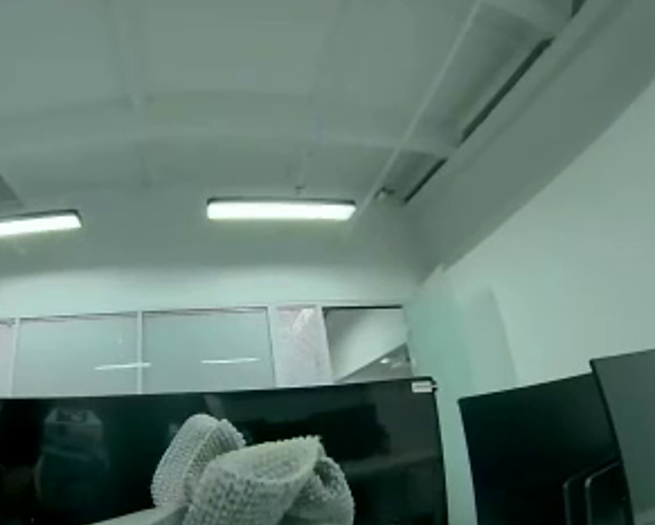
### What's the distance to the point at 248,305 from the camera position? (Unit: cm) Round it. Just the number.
298

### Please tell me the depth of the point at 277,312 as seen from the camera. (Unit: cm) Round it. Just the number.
306

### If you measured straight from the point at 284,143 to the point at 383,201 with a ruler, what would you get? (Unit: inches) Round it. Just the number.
60

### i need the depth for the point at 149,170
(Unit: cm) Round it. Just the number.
294

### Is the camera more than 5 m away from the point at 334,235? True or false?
False

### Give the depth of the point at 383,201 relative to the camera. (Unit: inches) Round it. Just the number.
166

